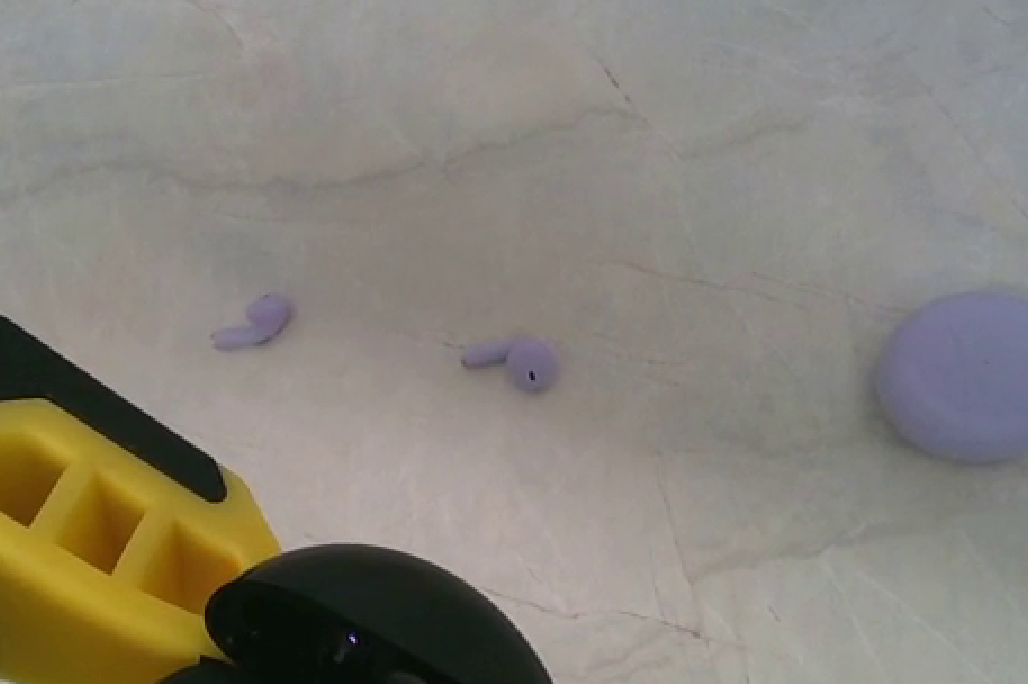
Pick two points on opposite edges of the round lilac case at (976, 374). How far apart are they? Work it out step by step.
True size ≈ 4.9 cm
Edge pixels: (938, 298), (1017, 455)
Size in pixels = √((1017 − 938)² + (455 − 298)²) = 176 px
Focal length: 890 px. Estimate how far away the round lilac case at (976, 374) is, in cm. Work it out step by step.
Distance = focal length × true size ÷ size in pixels = 890 × 4.9 ÷ 176 = 24.8 cm
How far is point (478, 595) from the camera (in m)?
0.103
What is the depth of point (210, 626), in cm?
10.1
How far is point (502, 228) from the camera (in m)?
0.320
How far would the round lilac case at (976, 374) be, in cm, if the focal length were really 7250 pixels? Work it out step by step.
Distance = focal length × true size ÷ size in pixels = 7250 × 4.9 ÷ 176 = 201.8 cm
